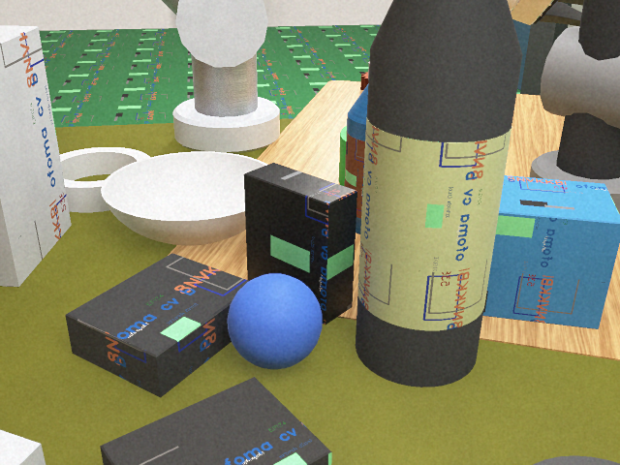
How far are the ball near x=274, y=321 and the bowl near x=181, y=196 from each other? (in inches) Digits only. -> 10.5
Can you estimate how far point x=48, y=153 is from the box near x=302, y=232? (in inches) Digits only. -> 9.1
distance point x=418, y=198 and point x=352, y=238
(in inches) Digits only. -> 4.1
Depth-wise, which is further back, point x=352, y=238 or point x=48, y=153? -> point x=48, y=153
Which one is more in the foreground, the bowl near x=181, y=196 or the ball near x=274, y=321? -> ball
